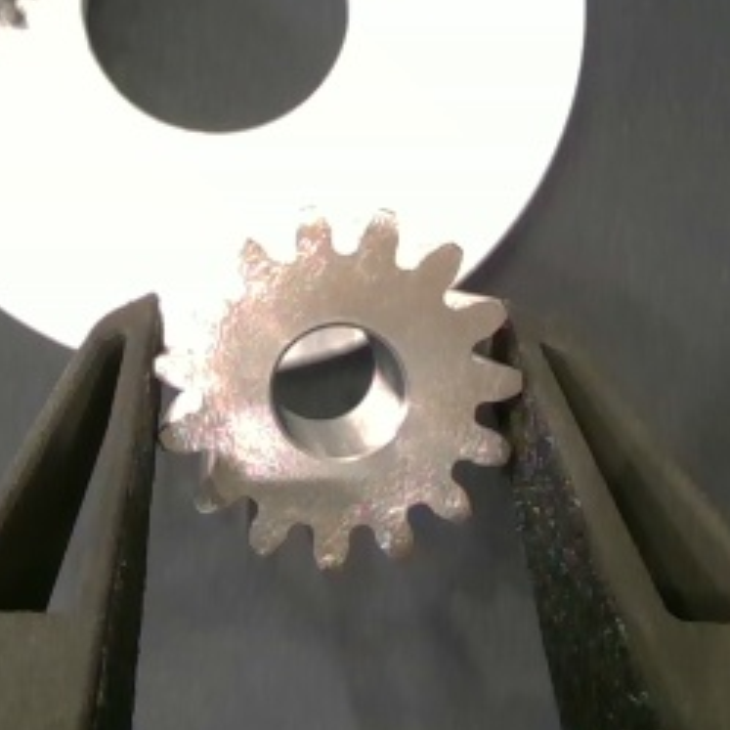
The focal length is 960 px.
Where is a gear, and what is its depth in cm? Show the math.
Position in the image: (335, 476)
Endpoints: (253, 515), (456, 249)
Apparent size = √((456 − 253)² + (515 − 249)²) = 335 px
Actual size ≈ 3.7 cm
Distance from the camera = focal length × actual size / apparent size = 960 × 3.7 / 335 = 10.6 cm
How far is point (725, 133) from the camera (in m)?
0.185
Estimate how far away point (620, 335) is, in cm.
18.4
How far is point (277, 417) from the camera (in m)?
0.107
